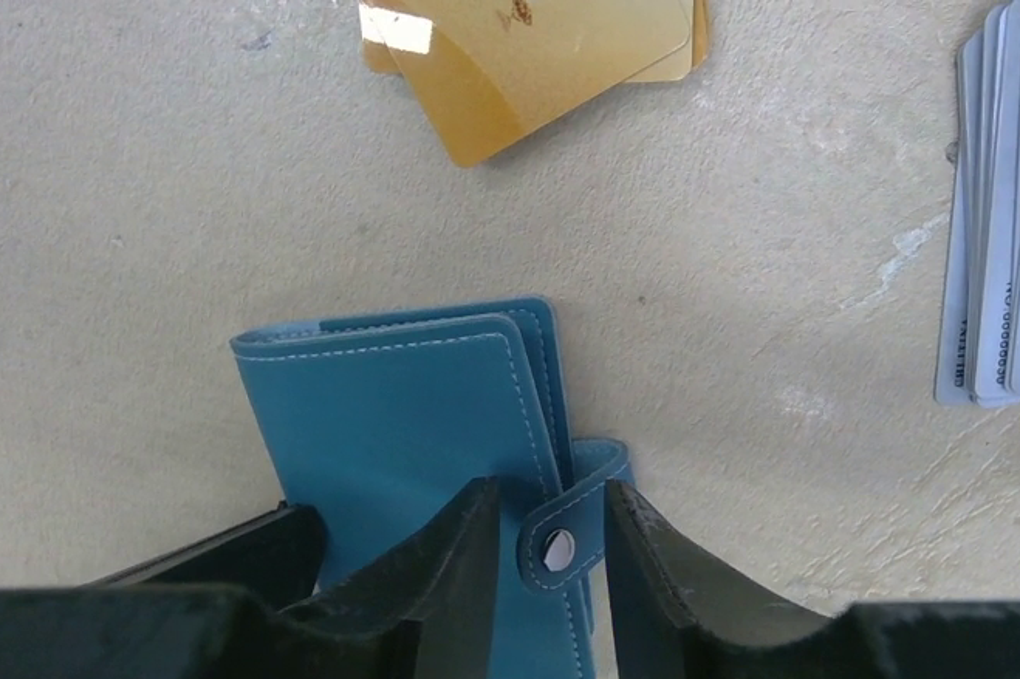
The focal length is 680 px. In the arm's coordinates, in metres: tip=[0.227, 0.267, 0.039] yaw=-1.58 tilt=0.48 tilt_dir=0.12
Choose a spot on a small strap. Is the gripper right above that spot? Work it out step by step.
Small strap: pixel (568, 514)
Going straight down, the gripper lands at: (554, 485)
Error right in the picture ≈ 0.004 m
Error up in the picture ≈ -0.007 m
Picture right, in the arm's axes = (cos(yaw), sin(yaw)) = (cos(-1.58), sin(-1.58)) = (-0.009, -1.000)
Picture up, in the arm's axes = (-sin(yaw), cos(yaw)) = (1.000, -0.009)
Move = error right × picture right + error up × picture up = 0.004 × (-0.009, -1.000) + (-0.007) × (1.000, -0.009) = (-0.007, -0.004) m
Goal = tip + move = (0.227, 0.267) + (-0.007, -0.004) = (0.220, 0.263) m
Distance to move = √((-0.007)² + (-0.004)²) = 0.008 m
Lined up (within 0.02 m)? 0.008 < 0.02, so yes
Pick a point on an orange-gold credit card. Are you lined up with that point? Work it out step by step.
Orange-gold credit card: pixel (505, 61)
Going straight down, the gripper lands at: (554, 485)
Error right in the picture ≈ -0.010 m
Error up in the picture ≈ 0.090 m
Picture right, in the arm's axes = (cos(yaw), sin(yaw)) = (cos(-1.58), sin(-1.58)) = (-0.009, -1.000)
Picture up, in the arm's axes = (-sin(yaw), cos(yaw)) = (1.000, -0.009)
Move = error right × picture right + error up × picture up = -0.010 × (-0.009, -1.000) + 0.090 × (1.000, -0.009) = (0.090, 0.009) m
Goal = tip + move = (0.227, 0.267) + (0.090, 0.009) = (0.317, 0.276) m
Distance to move = √(0.090² + 0.009²) = 0.090 m
Lined up (within 0.02 m)? 0.090 ≥ 0.02, so no
